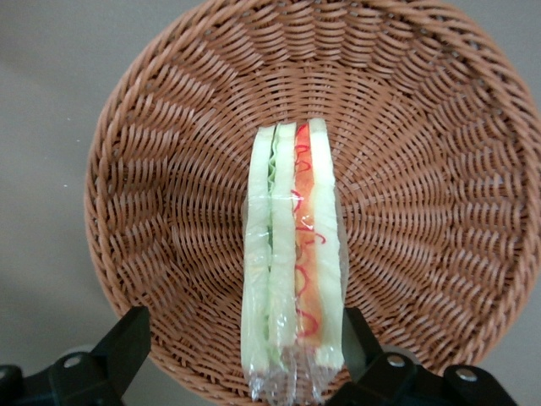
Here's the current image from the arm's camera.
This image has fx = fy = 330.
Give the two-axis move, ignoring depth, that centers the gripper on the white slices at (292, 255).
2.2 centimeters right; 3.0 centimeters up
Work out how much the end effector should move sideways and vertically to point at the weave at (422, 211).
12.2 centimeters right; 3.6 centimeters up
What depth does the camera see the weave at (422, 211) at?
Approx. 24.0 centimeters
Camera-to-white slices at (292, 255) range?
Approx. 15.9 centimeters
